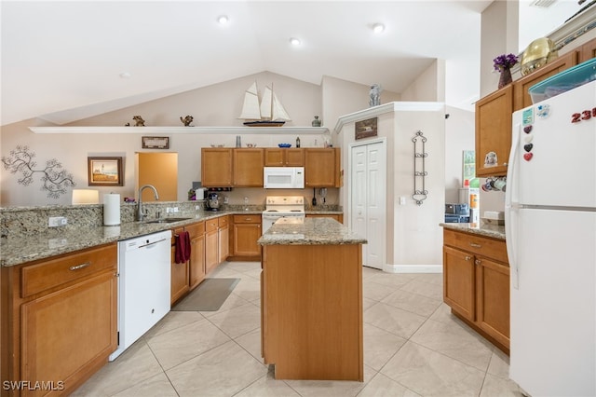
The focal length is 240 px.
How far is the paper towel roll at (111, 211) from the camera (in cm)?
226.6
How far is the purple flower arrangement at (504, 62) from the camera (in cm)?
218.4
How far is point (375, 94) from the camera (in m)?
4.141
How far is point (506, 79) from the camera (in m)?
2.187
